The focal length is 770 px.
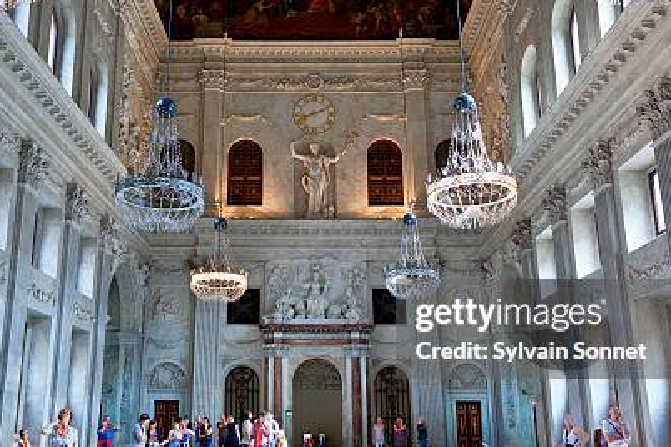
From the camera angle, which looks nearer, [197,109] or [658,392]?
[658,392]

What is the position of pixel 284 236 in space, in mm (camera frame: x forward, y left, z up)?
(22432, 1487, -363)

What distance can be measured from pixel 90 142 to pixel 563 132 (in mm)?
9692

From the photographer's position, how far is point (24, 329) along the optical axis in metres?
13.3

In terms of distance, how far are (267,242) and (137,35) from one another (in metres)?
6.86

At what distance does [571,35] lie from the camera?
51.7ft

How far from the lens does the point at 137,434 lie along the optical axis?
10.7 metres

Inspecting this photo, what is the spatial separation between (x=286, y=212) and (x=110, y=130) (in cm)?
628

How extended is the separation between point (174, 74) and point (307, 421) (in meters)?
11.3

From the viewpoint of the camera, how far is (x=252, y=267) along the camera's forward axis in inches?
879

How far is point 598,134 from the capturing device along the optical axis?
14.2m

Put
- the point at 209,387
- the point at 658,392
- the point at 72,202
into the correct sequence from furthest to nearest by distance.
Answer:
the point at 209,387 > the point at 72,202 > the point at 658,392

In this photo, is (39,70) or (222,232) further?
(222,232)

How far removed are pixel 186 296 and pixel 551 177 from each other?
10.9 meters

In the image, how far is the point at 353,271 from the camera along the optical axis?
22.4m

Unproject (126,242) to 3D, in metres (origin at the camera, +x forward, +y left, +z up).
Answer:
(19.78, 5.42, -0.50)

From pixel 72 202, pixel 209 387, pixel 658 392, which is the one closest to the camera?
pixel 658 392

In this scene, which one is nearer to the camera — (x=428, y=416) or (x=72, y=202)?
(x=72, y=202)

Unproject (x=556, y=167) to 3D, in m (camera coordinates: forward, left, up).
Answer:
(16.14, -4.55, 1.16)

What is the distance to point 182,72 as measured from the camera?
23.9 m

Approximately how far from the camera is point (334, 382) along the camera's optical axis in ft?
73.1

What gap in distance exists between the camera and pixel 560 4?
15.8 metres

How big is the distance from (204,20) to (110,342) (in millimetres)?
10428
